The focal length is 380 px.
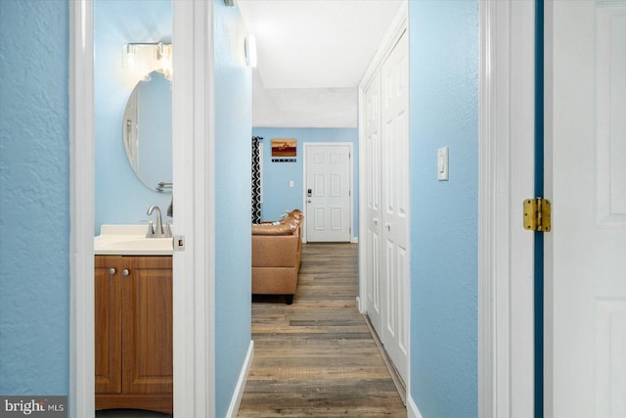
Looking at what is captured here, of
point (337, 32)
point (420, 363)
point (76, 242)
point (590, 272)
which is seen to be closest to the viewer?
point (76, 242)

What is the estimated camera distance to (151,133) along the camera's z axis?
2434 mm

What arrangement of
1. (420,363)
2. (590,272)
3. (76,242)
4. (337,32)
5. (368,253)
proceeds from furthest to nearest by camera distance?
(368,253) > (337,32) > (420,363) > (590,272) > (76,242)

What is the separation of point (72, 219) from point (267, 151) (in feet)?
24.7

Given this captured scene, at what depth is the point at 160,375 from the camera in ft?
5.90

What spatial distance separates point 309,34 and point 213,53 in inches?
56.3

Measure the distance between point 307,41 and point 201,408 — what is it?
245 centimetres

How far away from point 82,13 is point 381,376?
231cm

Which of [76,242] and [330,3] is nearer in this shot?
[76,242]

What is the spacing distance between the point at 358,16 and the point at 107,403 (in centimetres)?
254

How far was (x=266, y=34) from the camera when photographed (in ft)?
8.71

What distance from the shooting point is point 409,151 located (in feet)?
6.25

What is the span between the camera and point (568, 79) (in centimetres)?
94

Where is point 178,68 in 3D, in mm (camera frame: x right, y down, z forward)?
(-482, -505, 1360)

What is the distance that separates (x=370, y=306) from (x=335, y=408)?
4.73 ft

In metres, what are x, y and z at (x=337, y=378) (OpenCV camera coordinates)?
(0.15, 1.02, 2.29)

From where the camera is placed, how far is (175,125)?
1368 mm

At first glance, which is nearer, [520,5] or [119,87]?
[520,5]

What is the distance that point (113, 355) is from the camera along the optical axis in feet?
5.84

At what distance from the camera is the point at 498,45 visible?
3.31ft

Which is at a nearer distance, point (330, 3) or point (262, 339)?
point (330, 3)

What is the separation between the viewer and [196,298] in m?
1.38

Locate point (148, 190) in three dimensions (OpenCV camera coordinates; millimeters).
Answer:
(-1055, -119, 2428)
